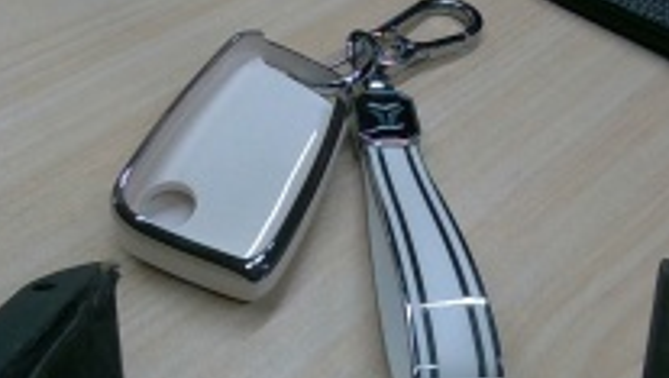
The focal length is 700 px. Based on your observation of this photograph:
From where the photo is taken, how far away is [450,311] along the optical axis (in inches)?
5.21

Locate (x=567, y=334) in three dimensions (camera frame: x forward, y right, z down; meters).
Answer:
(0.155, 0.052, 0.033)

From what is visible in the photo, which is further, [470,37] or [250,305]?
[470,37]

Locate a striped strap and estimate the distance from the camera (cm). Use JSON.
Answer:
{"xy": [434, 276], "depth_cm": 14.0}

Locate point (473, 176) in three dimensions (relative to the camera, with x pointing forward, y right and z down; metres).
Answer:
(0.182, 0.036, -0.003)

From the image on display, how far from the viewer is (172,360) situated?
0.142 m

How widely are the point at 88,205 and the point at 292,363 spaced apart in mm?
62

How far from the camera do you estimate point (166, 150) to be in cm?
16.1

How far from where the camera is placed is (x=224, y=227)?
0.487 feet

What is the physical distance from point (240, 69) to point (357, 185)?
4.1cm

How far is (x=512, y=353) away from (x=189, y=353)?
0.069 m

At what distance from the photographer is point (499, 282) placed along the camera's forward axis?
0.532 ft

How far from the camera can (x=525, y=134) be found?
193 mm

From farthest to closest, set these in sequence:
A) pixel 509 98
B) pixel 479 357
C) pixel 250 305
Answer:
1. pixel 509 98
2. pixel 250 305
3. pixel 479 357

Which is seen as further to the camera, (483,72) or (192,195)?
(483,72)

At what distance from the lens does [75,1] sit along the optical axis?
0.208 m

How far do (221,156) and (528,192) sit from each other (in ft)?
0.256

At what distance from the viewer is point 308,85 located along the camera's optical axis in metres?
0.181
